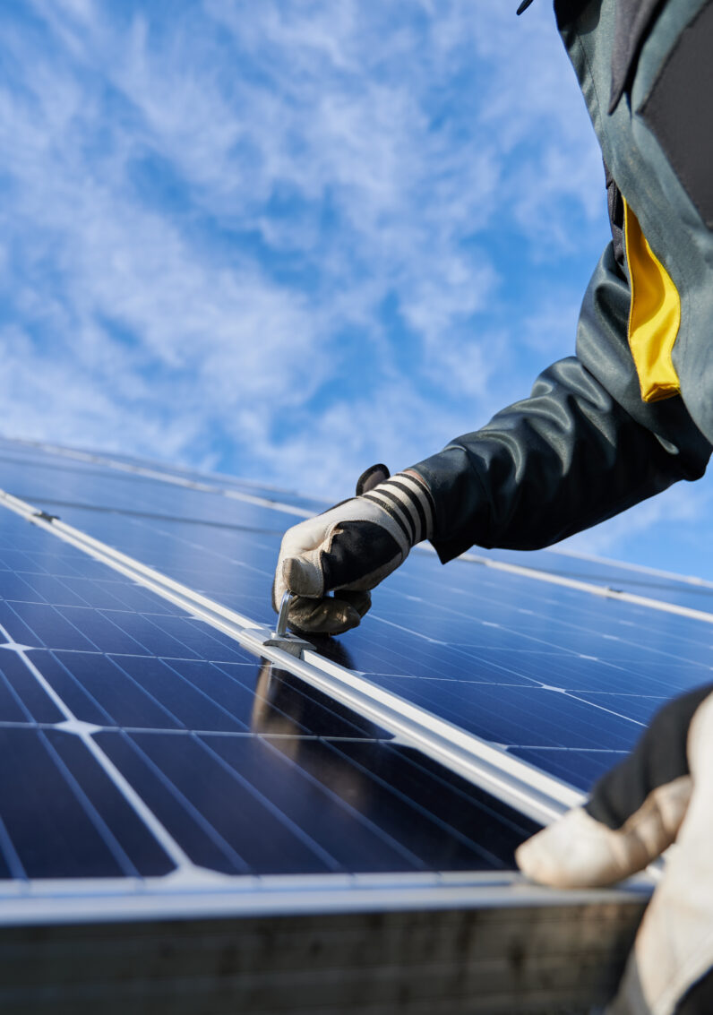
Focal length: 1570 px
The metal mounting clamp @ (284, 633) is roughly 0.04 meters across.
Judging from the image, the yellow fabric stripe is about 0.17 meters long.
In reality, the yellow fabric stripe is 0.04 meters wide.
